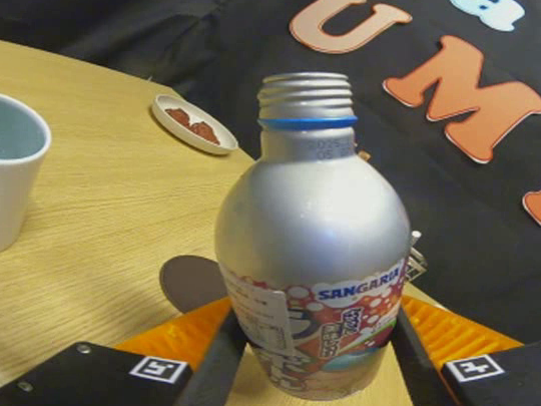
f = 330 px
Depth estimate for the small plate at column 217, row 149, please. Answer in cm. 58.2 centimetres
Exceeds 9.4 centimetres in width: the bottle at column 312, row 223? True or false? false
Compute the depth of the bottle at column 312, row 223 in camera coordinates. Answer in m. 0.088 metres
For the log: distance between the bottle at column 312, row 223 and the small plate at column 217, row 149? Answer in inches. 20.8 inches
